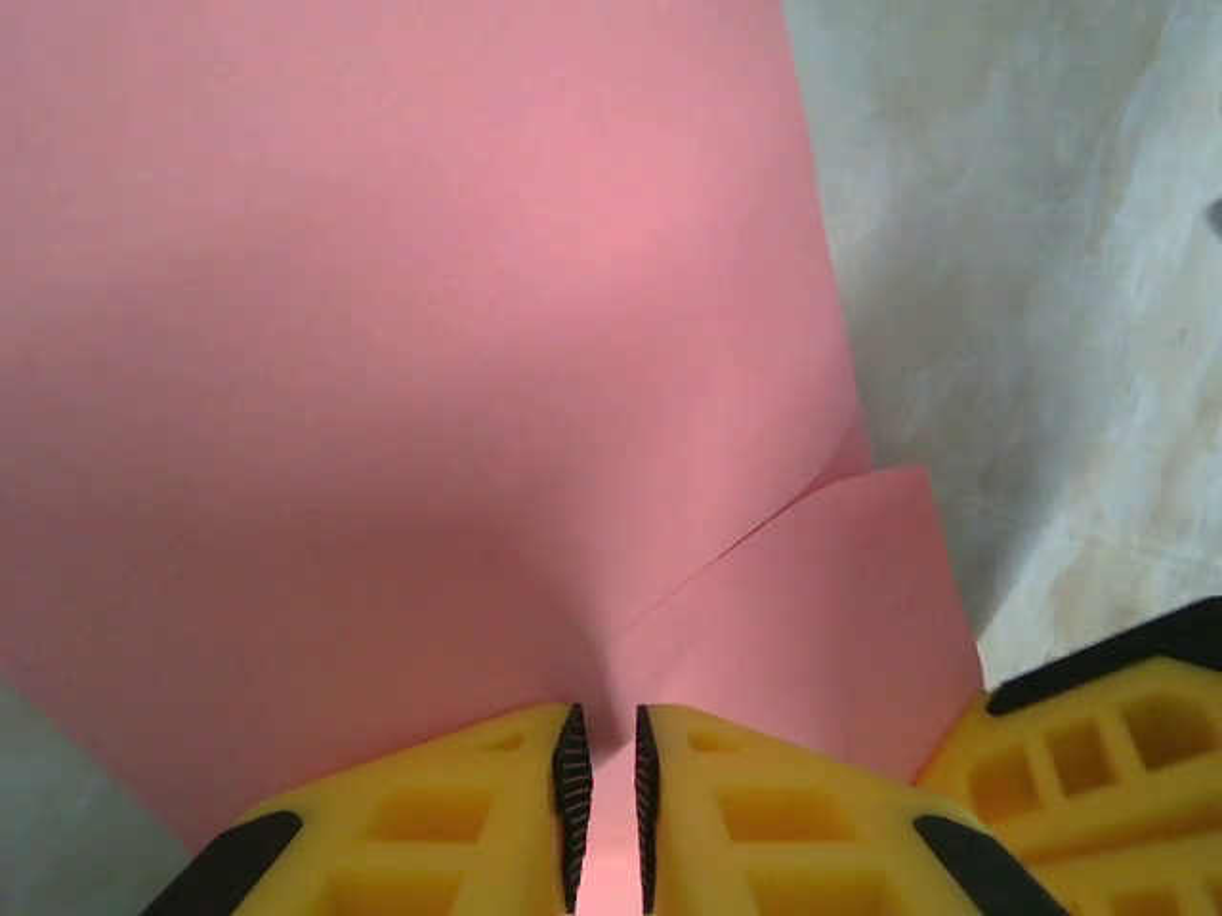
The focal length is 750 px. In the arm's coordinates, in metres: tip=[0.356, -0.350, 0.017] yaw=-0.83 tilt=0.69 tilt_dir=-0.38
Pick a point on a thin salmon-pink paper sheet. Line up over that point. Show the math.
Thin salmon-pink paper sheet: pixel (422, 333)
Going straight down, the gripper lands at: (589, 727)
Gap right in the image ~ -0.021 m
Gap up in the image ~ 0.051 m
Image right, in the arm's axes = (cos(yaw), sin(yaw)) = (cos(-0.83), sin(-0.83)) = (0.675, -0.738)
Image up, in the arm's axes = (-sin(yaw), cos(yaw)) = (0.738, 0.675)
Move = gap right * image right + gap up * image up = -0.021 * (0.675, -0.738) + 0.051 * (0.738, 0.675) = (0.023, 0.050) m
Target = tip + move = (0.356, -0.350) + (0.023, 0.050) = (0.379, -0.300) m
Length of the move = sqrt(0.023**2 + 0.050**2) = 0.055 m
Lined up before the move (within 0.02 m)? 0.055 >= 0.02, so no
